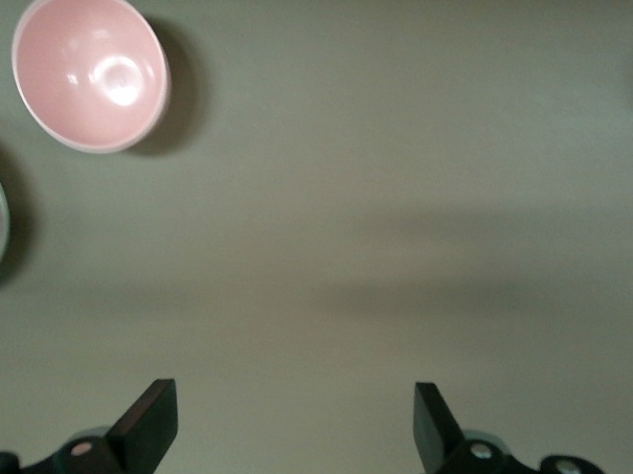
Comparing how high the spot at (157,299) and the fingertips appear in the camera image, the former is higher.
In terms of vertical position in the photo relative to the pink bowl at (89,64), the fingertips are further down.
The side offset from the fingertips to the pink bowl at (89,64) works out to 0.218 m to the left.
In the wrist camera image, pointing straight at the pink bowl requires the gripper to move up.
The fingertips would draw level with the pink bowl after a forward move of 0.256 m.
